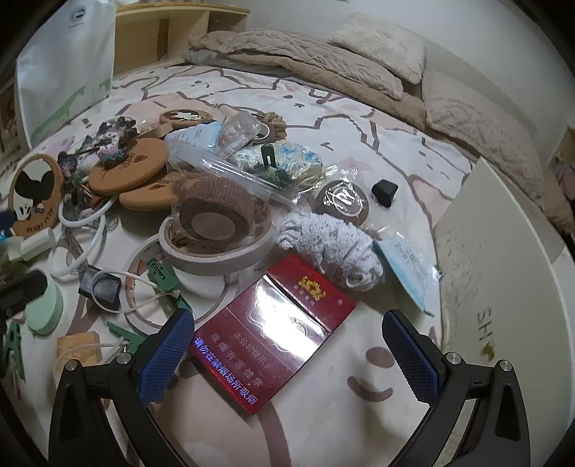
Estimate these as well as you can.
> Please identify which of pixel 148,141 and pixel 284,212 is nearest the camera.
Pixel 284,212
> So how far away from us is pixel 220,156 in this picture (millimeters)?
205 mm
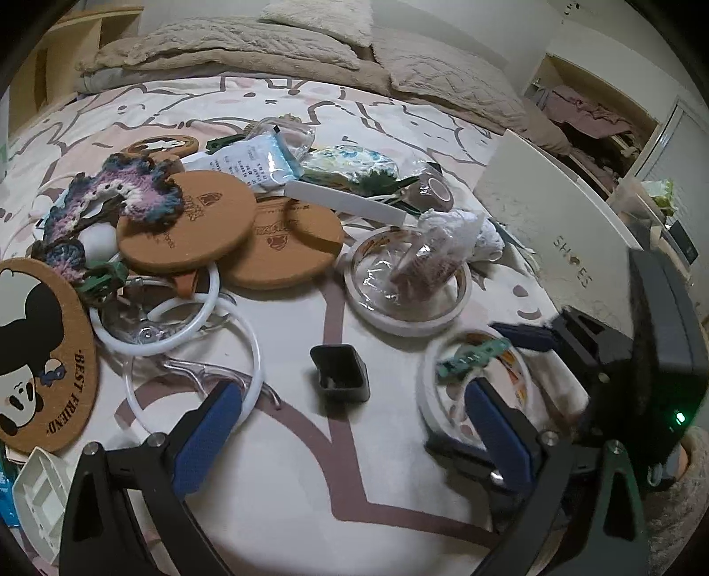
> Please identify which of pixel 147,468 and pixel 526,213 is nearest the camera.
Pixel 147,468
> So how far away from us is pixel 335,231 in this picture (millimeters)?
180 mm
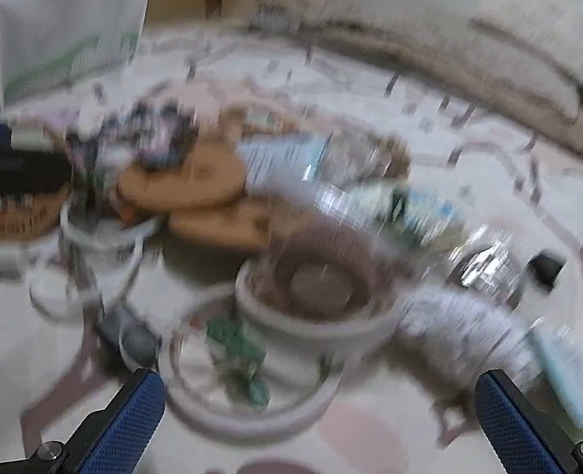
> Please identify which of pixel 456,434 and pixel 313,143 is nearest the camera.
Pixel 456,434
> So how far away from us is pixel 343,386 in this picture (millimeters)?
165 mm
